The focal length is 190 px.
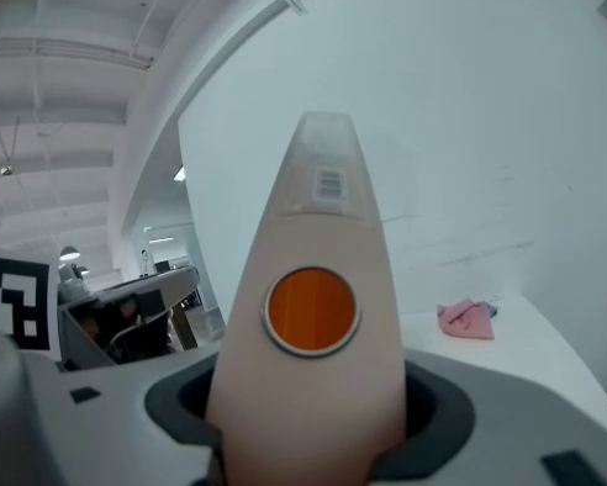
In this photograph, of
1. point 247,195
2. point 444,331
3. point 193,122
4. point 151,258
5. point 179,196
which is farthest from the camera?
point 179,196

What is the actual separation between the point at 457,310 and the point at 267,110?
0.935 meters

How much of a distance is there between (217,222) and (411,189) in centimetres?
87.4

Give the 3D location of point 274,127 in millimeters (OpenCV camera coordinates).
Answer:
(-112, -450, 660)

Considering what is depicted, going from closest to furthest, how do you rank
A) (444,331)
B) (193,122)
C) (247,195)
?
(444,331), (247,195), (193,122)

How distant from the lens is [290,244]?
0.096 m

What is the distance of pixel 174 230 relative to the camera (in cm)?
416.3

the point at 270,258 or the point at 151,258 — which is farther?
the point at 151,258

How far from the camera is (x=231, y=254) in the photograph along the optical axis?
2.945 ft

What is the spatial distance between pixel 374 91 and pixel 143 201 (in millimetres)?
2846

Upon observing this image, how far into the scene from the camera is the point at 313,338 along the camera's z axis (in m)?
0.066

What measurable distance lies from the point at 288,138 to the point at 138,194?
2.323 metres

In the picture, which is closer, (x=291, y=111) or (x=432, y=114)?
(x=432, y=114)

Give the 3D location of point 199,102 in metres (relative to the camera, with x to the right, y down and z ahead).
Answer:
(-0.635, -0.869, 0.909)

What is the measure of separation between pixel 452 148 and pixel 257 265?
575 millimetres

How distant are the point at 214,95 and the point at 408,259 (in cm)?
122.8

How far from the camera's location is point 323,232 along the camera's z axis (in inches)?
3.91

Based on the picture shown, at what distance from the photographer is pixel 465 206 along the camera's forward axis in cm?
39.4

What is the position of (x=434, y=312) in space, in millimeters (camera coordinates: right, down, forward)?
(384, 200, 458)

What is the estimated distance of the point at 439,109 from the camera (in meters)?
0.382

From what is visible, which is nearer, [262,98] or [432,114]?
[432,114]

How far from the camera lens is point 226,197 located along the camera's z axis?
2.812ft

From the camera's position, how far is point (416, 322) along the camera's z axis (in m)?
0.454
